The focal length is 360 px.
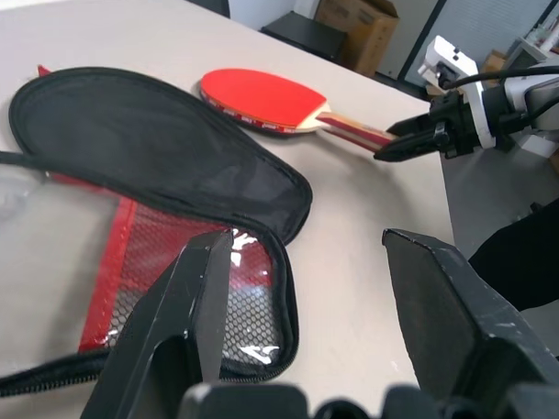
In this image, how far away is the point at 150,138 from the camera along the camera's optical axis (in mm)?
324

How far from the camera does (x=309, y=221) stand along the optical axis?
33.0 centimetres

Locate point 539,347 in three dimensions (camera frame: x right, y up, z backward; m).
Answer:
(0.047, -0.025, -0.064)

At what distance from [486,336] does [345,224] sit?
28.1 cm

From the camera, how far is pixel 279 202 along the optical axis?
12.53 inches

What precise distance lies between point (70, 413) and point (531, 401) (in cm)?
19.0

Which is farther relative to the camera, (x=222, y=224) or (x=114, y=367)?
(x=222, y=224)

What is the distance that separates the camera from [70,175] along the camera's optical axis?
0.835 feet

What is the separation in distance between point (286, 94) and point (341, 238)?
24.1 cm

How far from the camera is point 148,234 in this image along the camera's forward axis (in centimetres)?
23.5

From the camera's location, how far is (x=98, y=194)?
10.32 inches

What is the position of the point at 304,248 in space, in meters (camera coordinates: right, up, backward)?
(0.020, -0.033, -0.300)

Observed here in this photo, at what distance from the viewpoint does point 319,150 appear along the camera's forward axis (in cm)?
43.1

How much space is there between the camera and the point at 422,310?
80mm

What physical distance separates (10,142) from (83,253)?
0.13 meters

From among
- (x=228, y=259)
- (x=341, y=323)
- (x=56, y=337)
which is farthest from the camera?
(x=341, y=323)

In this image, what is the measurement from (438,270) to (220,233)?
0.05 meters

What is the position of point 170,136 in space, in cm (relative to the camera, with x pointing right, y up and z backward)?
(-10.2, 6.8, -33.8)

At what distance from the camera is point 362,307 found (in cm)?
27.3

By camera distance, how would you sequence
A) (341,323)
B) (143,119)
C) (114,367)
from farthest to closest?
1. (143,119)
2. (341,323)
3. (114,367)

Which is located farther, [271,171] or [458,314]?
[271,171]

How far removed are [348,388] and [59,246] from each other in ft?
0.67

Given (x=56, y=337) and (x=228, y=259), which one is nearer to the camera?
(x=228, y=259)
